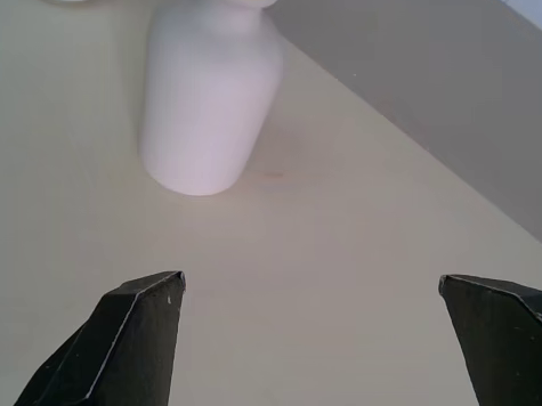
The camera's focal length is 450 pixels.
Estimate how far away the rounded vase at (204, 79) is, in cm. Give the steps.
Real size ≈ 7.7 cm
Edge pixels: (145, 76), (279, 85)
Size in pixels = sqrt((279 - 145)^2 + (85 - 76)^2) = 134 px
Distance = focal length * real size / size in pixels = 450 * 7.7 / 134 = 25.9 cm
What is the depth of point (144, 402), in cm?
7.5
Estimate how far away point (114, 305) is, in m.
0.074
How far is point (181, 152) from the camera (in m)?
0.279
